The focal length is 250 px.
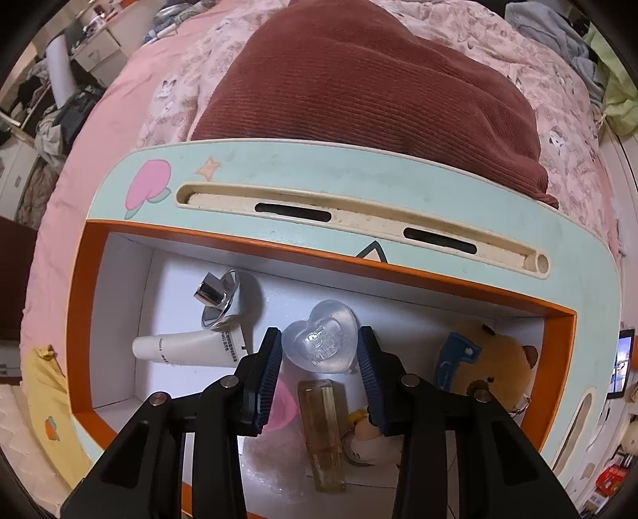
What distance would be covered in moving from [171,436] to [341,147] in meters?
0.125

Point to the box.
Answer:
(279, 247)

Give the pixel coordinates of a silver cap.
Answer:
(217, 299)

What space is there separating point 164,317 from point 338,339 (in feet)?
0.419

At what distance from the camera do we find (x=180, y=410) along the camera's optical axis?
64mm

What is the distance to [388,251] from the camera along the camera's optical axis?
0.258 ft

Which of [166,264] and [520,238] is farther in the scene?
[166,264]

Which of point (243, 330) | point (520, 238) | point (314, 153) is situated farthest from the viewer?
point (243, 330)

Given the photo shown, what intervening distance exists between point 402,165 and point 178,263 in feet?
0.484

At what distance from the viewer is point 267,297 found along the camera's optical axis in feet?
0.422

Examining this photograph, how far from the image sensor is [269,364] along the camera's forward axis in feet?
0.302

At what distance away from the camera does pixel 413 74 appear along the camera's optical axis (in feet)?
0.324

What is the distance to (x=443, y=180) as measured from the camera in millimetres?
81

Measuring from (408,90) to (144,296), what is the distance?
230mm

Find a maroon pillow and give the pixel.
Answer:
(359, 80)

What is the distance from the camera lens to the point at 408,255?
78 millimetres

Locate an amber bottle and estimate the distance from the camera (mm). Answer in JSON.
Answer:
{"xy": [321, 430], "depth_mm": 109}

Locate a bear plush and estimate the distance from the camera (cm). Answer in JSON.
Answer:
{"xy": [499, 367], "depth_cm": 8.4}

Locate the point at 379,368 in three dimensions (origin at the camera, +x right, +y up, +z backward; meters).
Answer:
(0.023, -0.037, -0.085)

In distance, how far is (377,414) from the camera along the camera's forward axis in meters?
0.070

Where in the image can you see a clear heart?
[321, 351]

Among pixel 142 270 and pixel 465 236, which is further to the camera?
pixel 142 270

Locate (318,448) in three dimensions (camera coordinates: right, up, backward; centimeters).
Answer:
(0.0, -9.6, -10.7)
